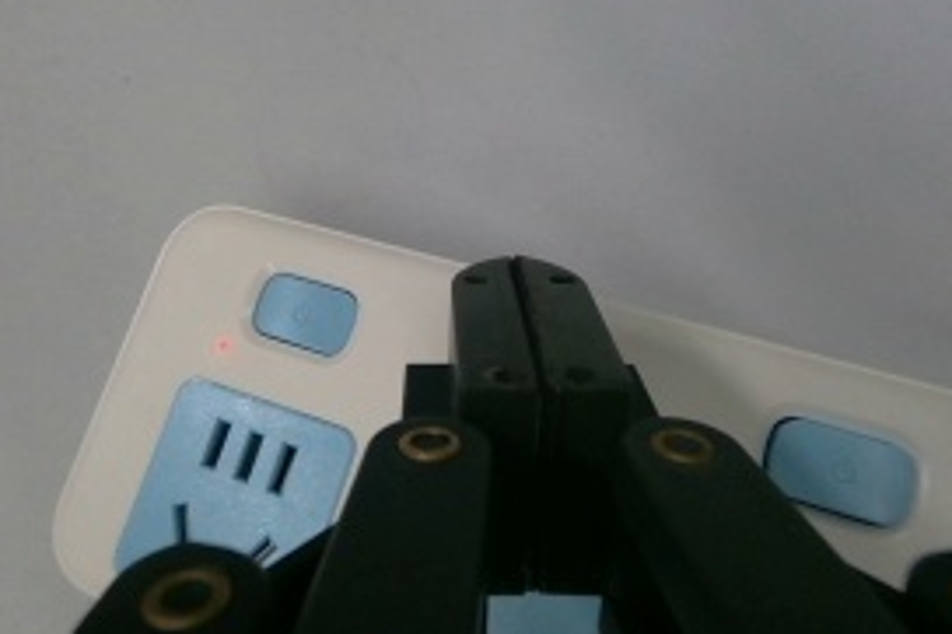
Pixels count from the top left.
Q1. If we want the button at 845,471 and the socket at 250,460 less likely to touch, which way should the button at 845,471 be nudged sideways in the picture, left or right?
[1] right [2] left
A1. [1] right

Q2. Suppose a gust pushed the socket leftward in the camera's view. Would that bring it nearer to the button at 845,471 side to side?
[1] no [2] yes
A2. [1] no

Q3. In a top-to-bottom list of what's in the photo, would the power strip be placed ahead of the socket?
[1] no [2] yes
A3. [2] yes

Q4. Where should a robot be, right or left of the power strip, to push it away from the side edge of the picture it's nearest?
[1] left [2] right
A4. [1] left

Q5. If you convert top-origin pixel y to y-up coordinates using y' = height - y, which has the smaller y', the socket or the power strip?
[1] the power strip [2] the socket
A5. [2] the socket

